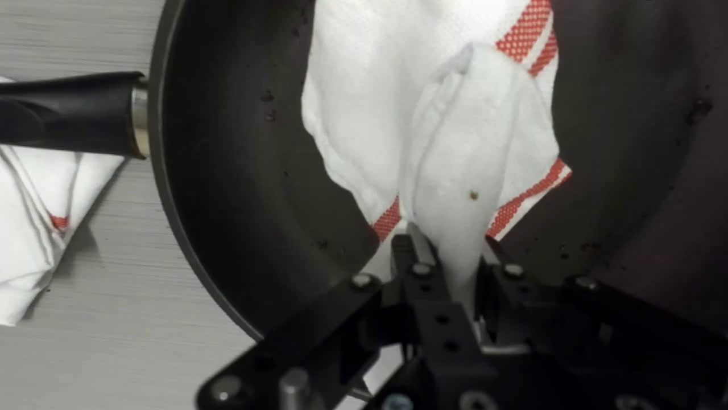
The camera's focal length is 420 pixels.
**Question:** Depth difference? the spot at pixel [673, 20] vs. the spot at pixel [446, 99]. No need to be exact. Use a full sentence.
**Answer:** Subtracting the depth of the spot at pixel [446, 99] from that of the spot at pixel [673, 20] gives 5cm.

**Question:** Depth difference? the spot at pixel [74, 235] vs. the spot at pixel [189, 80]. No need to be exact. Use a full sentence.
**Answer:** Subtracting the depth of the spot at pixel [189, 80] from that of the spot at pixel [74, 235] gives 10cm.

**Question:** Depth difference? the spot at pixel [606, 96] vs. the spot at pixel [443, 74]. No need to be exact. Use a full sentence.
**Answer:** Subtracting the depth of the spot at pixel [443, 74] from that of the spot at pixel [606, 96] gives 7cm.

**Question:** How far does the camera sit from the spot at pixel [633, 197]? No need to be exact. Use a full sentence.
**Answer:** From where the picture was taken, the spot at pixel [633, 197] is about 24cm away.

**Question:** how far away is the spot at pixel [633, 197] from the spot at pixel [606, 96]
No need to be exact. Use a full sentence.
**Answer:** The real-world distance between the spot at pixel [606, 96] and the spot at pixel [633, 197] is approximately 6cm.

